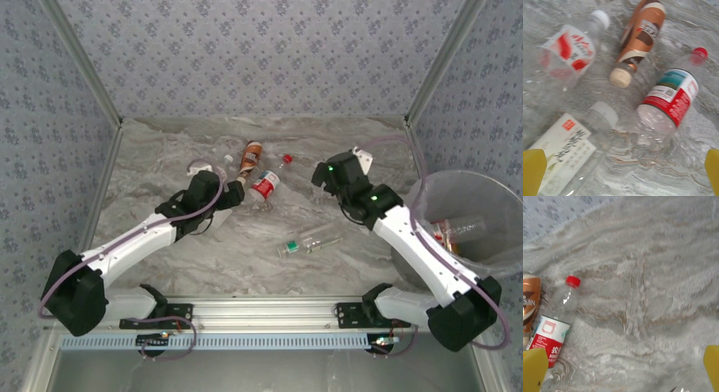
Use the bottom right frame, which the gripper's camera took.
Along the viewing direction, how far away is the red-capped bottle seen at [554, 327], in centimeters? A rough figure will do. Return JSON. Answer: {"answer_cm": 31}
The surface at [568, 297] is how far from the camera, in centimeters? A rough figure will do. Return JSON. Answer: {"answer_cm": 38}
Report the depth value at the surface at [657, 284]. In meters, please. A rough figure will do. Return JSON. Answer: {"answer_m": 0.34}
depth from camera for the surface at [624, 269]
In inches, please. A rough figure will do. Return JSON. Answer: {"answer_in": 15}
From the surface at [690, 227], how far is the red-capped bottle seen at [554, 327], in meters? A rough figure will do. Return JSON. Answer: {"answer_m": 0.37}
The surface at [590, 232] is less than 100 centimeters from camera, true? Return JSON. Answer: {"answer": true}
